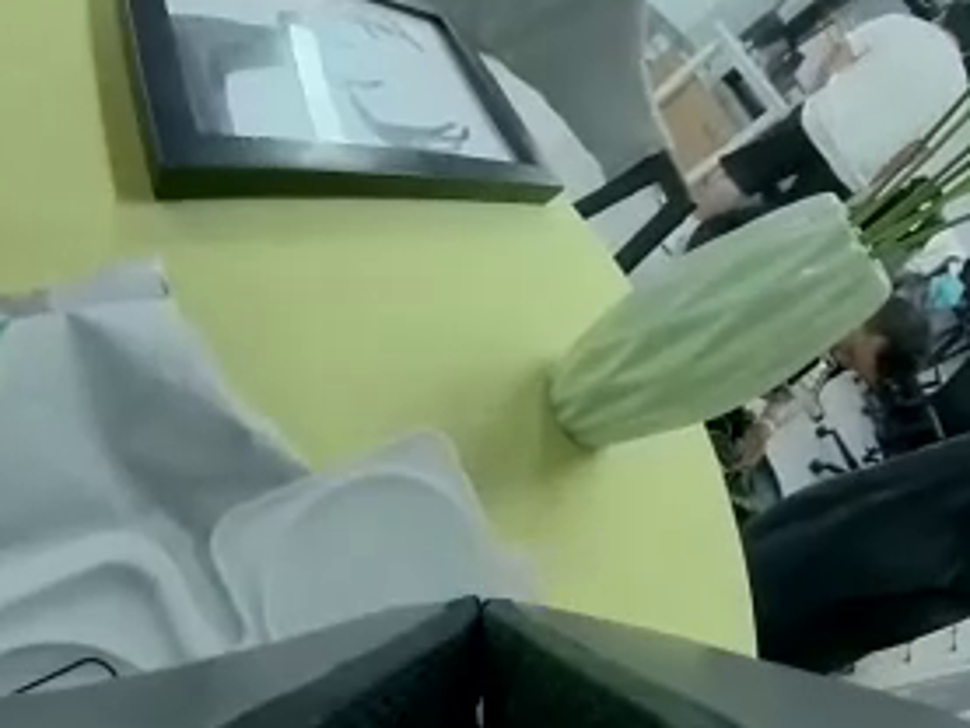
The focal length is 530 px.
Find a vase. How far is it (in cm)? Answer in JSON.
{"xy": [716, 323], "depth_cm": 15.7}
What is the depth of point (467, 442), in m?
0.18
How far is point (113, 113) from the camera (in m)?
0.15
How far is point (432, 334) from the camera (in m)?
0.20
